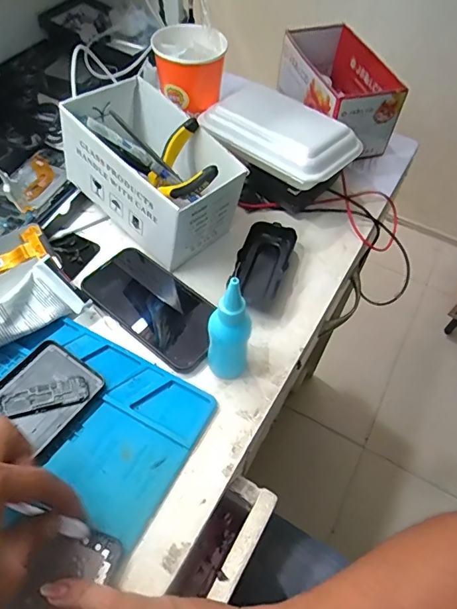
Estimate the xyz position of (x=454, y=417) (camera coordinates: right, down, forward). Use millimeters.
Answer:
(634, 317, 1257)

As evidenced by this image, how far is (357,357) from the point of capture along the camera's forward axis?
132.4cm

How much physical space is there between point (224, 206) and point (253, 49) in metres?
1.353

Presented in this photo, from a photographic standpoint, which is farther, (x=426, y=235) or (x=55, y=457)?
(x=426, y=235)

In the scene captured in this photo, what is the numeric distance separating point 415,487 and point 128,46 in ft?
3.597

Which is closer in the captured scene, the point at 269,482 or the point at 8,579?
the point at 8,579

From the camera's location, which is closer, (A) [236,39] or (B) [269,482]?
(B) [269,482]

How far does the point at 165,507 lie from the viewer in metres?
0.347

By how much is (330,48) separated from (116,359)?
57.6 cm

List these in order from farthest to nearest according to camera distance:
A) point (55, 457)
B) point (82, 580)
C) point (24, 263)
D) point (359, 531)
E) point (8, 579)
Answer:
point (359, 531)
point (24, 263)
point (55, 457)
point (82, 580)
point (8, 579)

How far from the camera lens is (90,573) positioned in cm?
31.2

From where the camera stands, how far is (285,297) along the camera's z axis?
46.7 centimetres

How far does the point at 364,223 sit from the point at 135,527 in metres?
0.400

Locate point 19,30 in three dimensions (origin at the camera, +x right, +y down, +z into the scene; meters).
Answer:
(-0.326, -0.427, 0.698)

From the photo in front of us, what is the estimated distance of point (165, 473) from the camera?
0.358m

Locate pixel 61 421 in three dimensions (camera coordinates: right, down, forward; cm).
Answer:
(-14.0, 9.8, 37.4)

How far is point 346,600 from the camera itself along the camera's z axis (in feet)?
1.044

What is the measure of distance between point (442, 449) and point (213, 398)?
1103mm

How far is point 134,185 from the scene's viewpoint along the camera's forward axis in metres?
0.425

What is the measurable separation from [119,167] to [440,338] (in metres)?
1.173

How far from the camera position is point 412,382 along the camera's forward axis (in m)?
1.302

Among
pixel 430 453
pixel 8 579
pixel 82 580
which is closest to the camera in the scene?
pixel 8 579

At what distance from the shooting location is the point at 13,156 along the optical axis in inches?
21.09
